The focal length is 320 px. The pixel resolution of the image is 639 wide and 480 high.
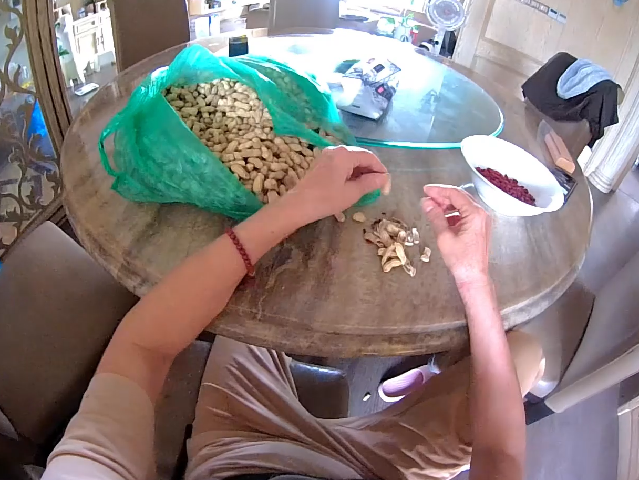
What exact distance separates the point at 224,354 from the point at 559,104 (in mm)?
1447

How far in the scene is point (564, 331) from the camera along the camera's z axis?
0.66m

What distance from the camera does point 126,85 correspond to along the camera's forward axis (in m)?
0.72

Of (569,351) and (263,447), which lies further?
(569,351)

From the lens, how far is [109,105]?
25.45 inches

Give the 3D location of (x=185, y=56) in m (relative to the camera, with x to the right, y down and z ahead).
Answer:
(-0.227, -0.303, 0.444)

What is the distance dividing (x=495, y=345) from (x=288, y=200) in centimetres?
27.1

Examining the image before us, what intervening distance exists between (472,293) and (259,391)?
374mm

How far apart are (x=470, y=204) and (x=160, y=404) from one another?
2.028 feet

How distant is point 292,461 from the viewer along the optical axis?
1.168ft

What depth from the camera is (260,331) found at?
33.9 centimetres

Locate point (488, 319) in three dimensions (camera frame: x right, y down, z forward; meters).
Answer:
(0.182, 0.086, 0.307)

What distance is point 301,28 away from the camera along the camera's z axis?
1.52 m

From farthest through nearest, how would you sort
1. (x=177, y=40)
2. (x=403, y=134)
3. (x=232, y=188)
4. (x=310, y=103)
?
(x=177, y=40), (x=403, y=134), (x=310, y=103), (x=232, y=188)

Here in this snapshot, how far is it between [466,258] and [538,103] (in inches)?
50.13

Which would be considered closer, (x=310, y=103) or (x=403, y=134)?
(x=310, y=103)

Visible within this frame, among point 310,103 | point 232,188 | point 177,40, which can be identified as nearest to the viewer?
point 232,188

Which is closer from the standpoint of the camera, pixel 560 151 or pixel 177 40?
pixel 560 151

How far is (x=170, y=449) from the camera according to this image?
45.2cm

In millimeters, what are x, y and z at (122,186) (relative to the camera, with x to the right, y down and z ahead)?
(-265, -72, 371)

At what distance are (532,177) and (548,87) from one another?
96.0 cm

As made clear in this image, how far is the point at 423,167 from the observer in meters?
0.54

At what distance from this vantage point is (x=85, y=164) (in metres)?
0.48
